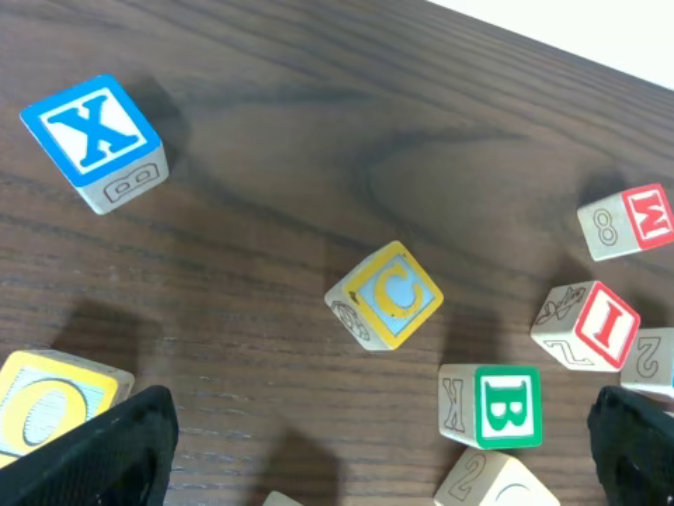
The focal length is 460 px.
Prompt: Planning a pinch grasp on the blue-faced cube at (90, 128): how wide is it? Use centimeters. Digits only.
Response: 3.0

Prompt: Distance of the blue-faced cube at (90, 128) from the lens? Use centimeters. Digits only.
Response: 14.4

